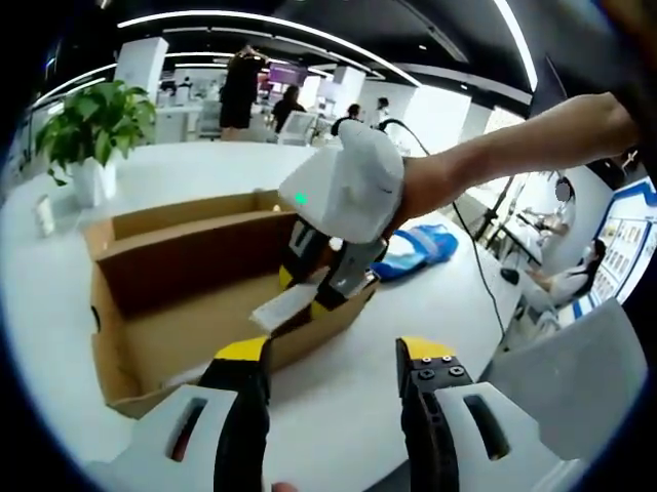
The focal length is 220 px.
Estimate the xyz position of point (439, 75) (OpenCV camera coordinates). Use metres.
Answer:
(2.297, -3.767, 3.295)

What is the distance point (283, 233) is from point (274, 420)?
244 millimetres

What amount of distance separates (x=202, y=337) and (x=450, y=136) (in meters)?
5.308

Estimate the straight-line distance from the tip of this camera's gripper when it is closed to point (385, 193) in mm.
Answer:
90

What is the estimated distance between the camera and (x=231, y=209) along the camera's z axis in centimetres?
38.0

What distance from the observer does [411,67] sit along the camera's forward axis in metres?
3.516

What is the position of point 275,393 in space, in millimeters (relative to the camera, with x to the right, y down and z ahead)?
(-63, 154, 181)

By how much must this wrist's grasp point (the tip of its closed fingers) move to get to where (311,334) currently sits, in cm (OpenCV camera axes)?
(-2.3, 4.1, 8.3)

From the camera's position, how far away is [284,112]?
2299mm

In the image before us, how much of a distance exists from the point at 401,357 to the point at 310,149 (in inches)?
45.64

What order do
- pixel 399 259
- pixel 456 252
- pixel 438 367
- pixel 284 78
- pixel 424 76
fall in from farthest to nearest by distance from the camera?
pixel 424 76 > pixel 284 78 > pixel 456 252 > pixel 399 259 > pixel 438 367

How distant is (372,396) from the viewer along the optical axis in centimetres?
20.4

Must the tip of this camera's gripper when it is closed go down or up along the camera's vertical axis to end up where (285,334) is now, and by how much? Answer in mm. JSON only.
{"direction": "down", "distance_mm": 26}

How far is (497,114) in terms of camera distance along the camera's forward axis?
3.066 m

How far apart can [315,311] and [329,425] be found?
12.9 cm

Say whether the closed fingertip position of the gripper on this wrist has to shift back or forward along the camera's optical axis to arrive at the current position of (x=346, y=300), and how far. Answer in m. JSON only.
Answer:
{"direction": "forward", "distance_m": 0.083}

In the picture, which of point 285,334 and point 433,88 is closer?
point 285,334

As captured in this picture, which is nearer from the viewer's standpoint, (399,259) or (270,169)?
(399,259)

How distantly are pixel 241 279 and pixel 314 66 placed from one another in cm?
732.1

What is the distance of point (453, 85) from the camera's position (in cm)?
349.2

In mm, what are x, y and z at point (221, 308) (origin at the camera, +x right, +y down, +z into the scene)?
(-144, 79, 238)

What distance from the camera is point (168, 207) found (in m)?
0.285

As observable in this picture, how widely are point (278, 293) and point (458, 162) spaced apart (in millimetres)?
265

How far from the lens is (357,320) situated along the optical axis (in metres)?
0.293

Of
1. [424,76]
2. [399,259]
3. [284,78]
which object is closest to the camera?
[399,259]

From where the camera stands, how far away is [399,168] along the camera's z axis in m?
0.128
